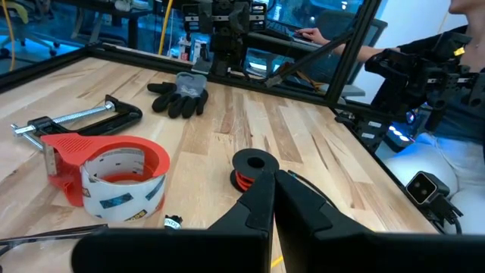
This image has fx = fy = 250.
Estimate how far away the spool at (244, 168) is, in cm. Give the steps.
True size ~ 7.0 cm
Edge pixels: (230, 178), (269, 153)
Size in pixels = sqrt((269 - 230)**2 + (178 - 153)**2) = 46 px
Distance from the camera = focal length * true size / size in pixels = 250 * 7.0 / 46 = 38.0 cm
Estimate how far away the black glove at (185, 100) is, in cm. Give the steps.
True size ~ 11.5 cm
Edge pixels: (154, 100), (206, 100)
Size in pixels = 206 - 154 = 52 px
Distance from the camera = focal length * true size / size in pixels = 250 * 11.5 / 52 = 55.3 cm
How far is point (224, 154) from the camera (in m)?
0.418
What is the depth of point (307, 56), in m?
0.710
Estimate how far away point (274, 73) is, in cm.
73.8
